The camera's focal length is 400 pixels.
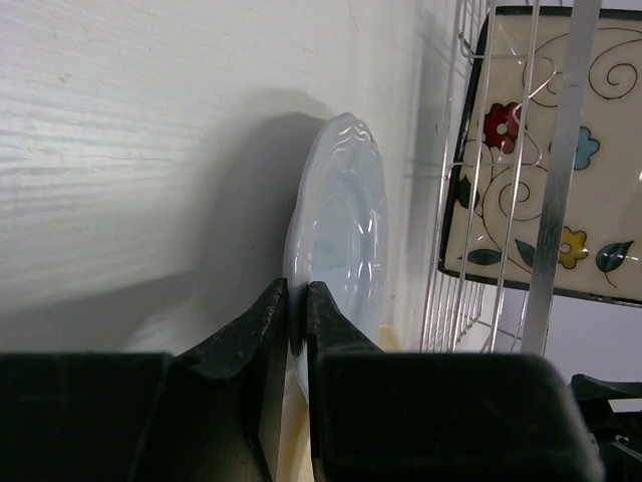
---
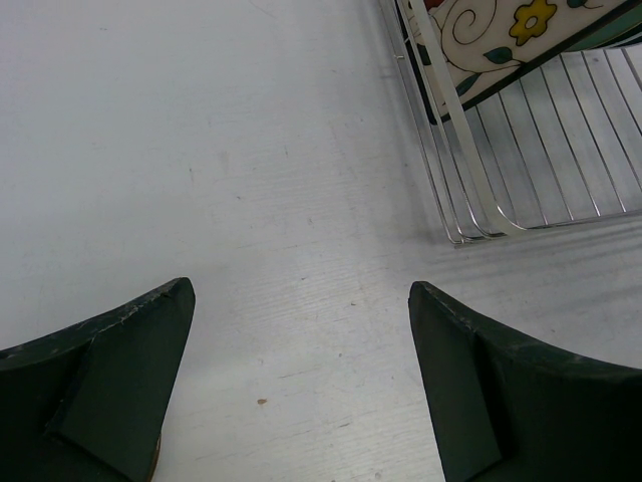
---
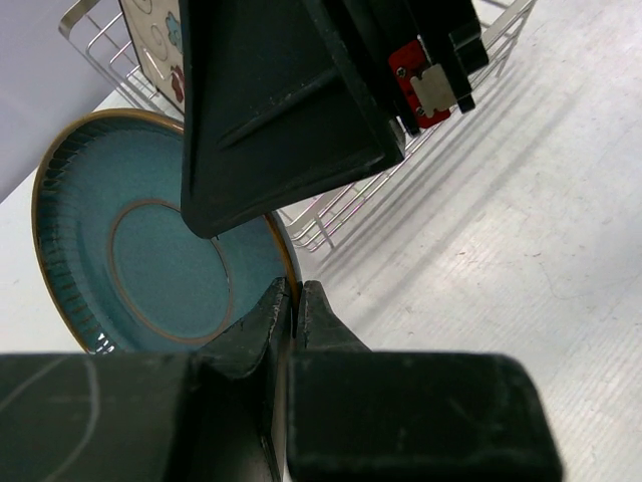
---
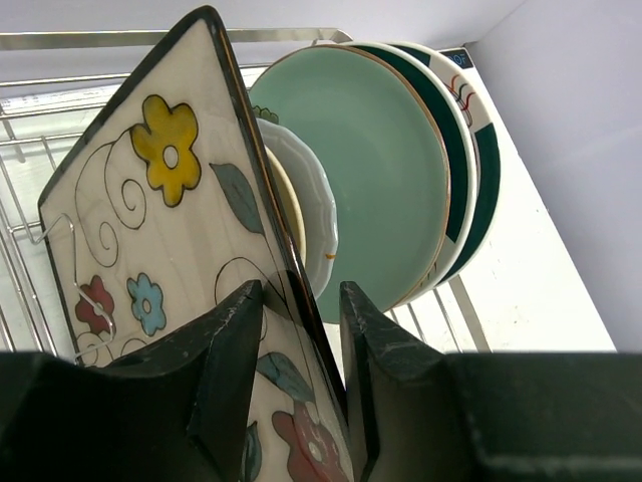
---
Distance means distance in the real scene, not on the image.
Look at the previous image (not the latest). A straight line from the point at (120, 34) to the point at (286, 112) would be 52 centimeters long.
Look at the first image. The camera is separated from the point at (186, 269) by 15 centimeters.
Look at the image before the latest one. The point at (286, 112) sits 10 centimeters from the camera.
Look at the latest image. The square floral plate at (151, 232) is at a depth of 20 centimeters.
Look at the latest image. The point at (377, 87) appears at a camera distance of 25 centimeters.
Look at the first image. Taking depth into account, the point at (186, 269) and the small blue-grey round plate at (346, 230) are 9 centimeters apart.
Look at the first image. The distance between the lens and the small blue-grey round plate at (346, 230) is 21 centimeters.
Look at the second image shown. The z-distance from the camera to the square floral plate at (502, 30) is 31 centimeters.
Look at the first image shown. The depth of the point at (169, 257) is 14 centimeters.
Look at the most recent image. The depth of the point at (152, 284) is 20 centimeters.
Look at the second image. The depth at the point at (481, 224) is 38 centimeters.
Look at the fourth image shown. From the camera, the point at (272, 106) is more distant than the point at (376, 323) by 20 centimeters.
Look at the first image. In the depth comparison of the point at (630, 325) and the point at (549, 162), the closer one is the point at (549, 162).
